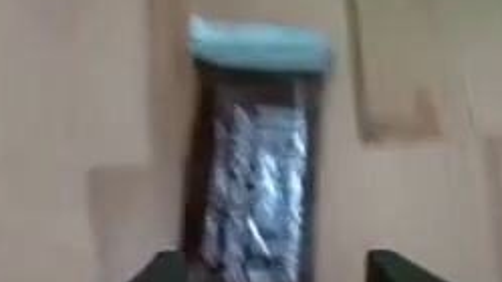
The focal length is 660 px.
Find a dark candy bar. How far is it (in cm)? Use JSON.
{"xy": [253, 238], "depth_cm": 12.9}
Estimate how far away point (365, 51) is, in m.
0.141
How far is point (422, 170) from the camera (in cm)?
13.6
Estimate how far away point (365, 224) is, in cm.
13.4
